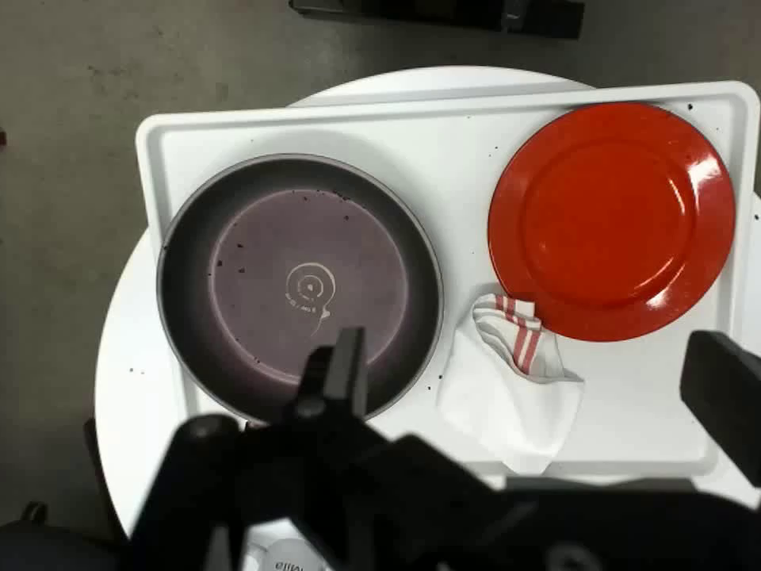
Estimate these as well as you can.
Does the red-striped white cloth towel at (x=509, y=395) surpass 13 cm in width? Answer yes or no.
yes

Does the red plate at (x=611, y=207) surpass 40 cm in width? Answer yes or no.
no

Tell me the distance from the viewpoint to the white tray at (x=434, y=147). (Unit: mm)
~631 mm

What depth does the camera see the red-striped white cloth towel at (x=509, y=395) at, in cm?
~69.1 cm

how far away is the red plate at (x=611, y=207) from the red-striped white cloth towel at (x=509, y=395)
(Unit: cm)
~24.5 cm

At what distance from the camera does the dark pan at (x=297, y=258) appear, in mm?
~668 mm

